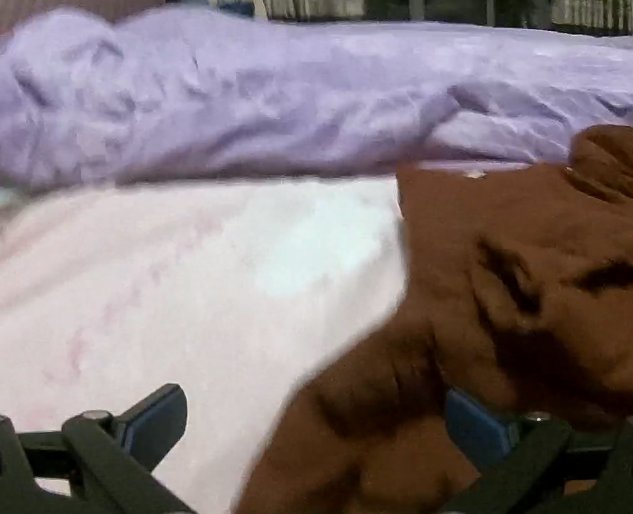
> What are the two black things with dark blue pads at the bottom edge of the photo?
The gripper's fingers
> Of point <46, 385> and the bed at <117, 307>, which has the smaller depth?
point <46, 385>
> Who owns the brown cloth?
Can't tell from the photo
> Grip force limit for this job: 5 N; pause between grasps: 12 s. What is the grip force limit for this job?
5 N
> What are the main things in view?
Brown cloth, purple fabric, pale sheet, gripper fingers
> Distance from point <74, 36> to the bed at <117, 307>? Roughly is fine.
roughly 0.69 meters
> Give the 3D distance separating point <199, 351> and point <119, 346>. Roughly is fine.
roughly 0.05 meters
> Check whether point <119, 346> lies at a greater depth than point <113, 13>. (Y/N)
N
